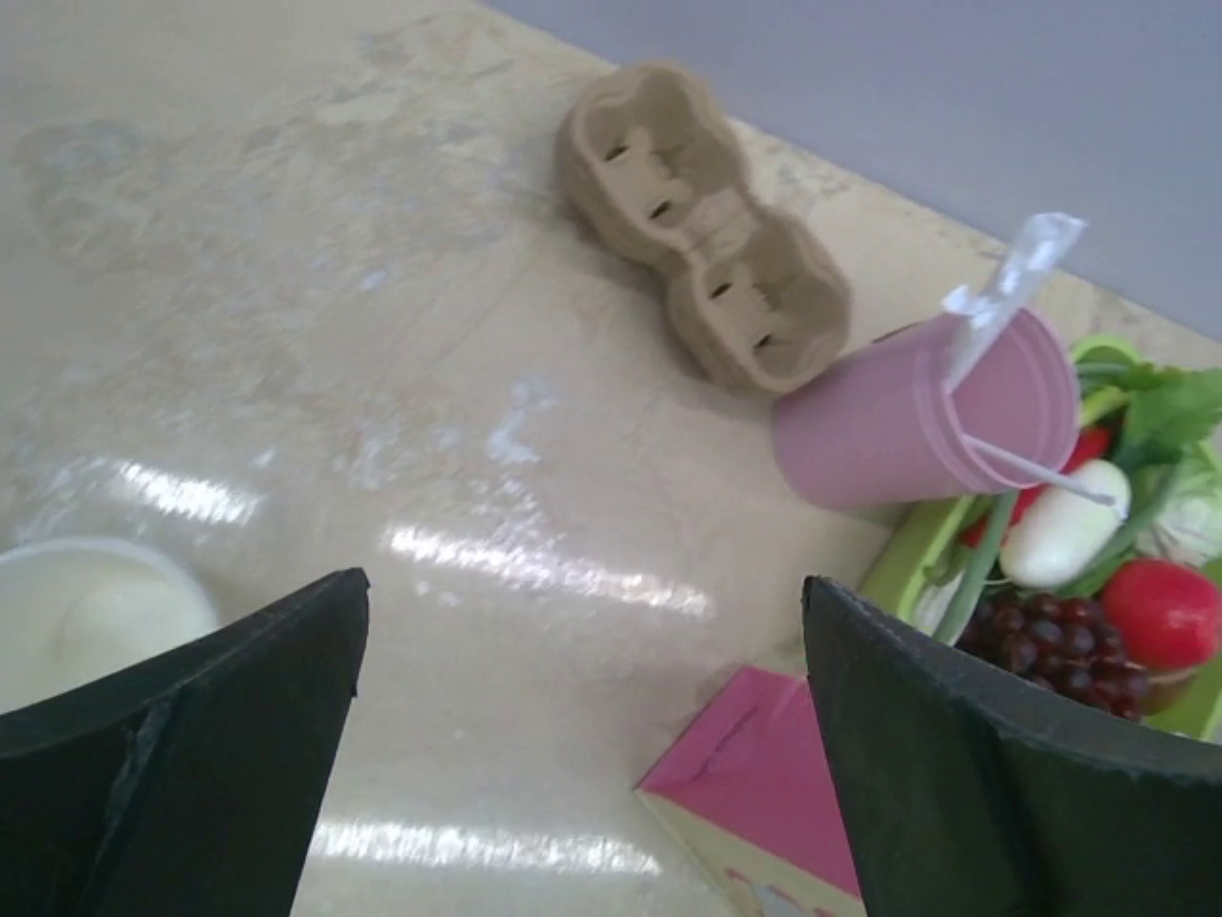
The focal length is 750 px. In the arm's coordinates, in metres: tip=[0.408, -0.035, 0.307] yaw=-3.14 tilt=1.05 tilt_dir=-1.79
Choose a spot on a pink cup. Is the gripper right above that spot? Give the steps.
Pink cup: pixel (871, 434)
Spot straight below the gripper: (412, 590)
Offset right in the image ≈ 0.246 m
Offset up in the image ≈ 0.091 m
Image right, in the arm's axes = (cos(yaw), sin(yaw)) = (cos(-3.14), sin(-3.14)) = (-1.000, -0.002)
Image up, in the arm's axes = (-sin(yaw), cos(yaw)) = (0.002, -1.000)
Move = offset right · image right + offset up · image up = 0.246 · (-1.000, -0.002) + 0.091 · (0.002, -1.000) = (-0.246, -0.091) m
Goal = tip + move = (0.408, -0.035) + (-0.246, -0.091) = (0.162, -0.126) m
Distance to move = √((-0.246)² + (-0.091)²) = 0.262 m
Lined up (within 0.02 m)? 0.262 ≥ 0.02, so no
